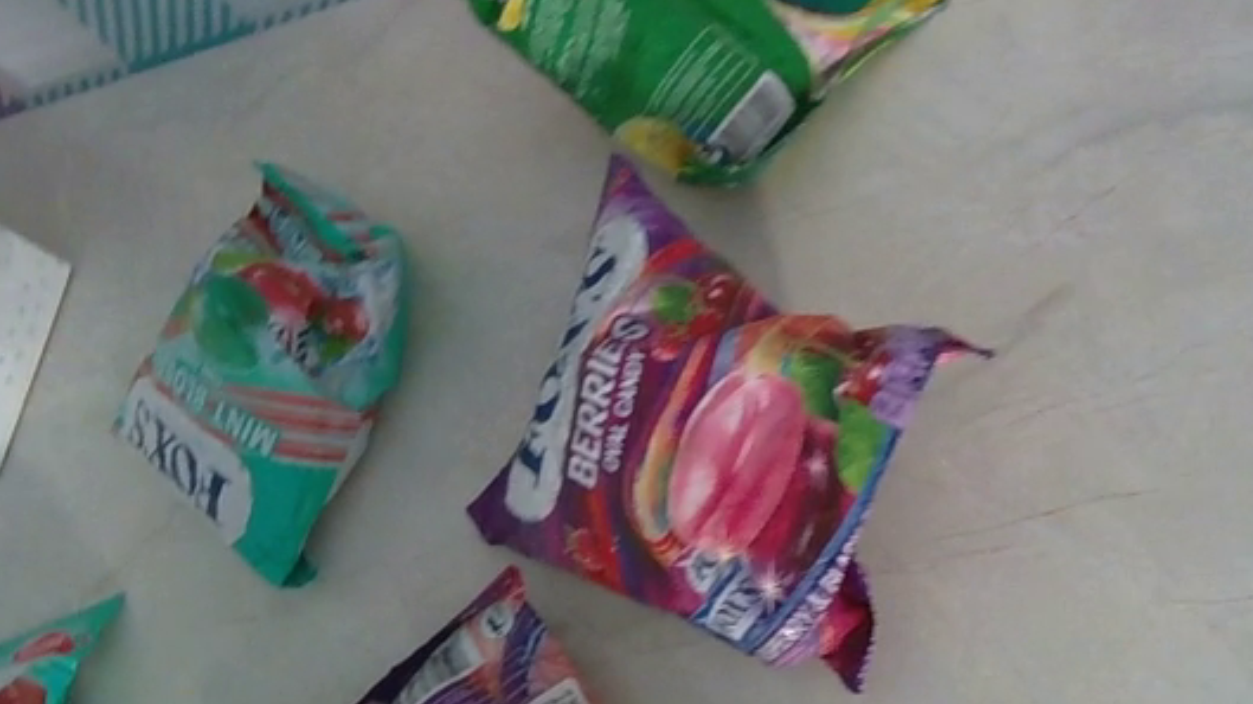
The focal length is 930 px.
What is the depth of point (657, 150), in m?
0.329
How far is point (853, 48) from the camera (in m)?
0.337
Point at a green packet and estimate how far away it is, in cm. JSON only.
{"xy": [702, 15], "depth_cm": 31.6}
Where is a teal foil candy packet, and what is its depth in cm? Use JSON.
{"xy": [268, 370], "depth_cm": 32.9}
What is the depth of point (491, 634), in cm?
28.1
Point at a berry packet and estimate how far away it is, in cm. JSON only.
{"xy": [702, 458], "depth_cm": 24.6}
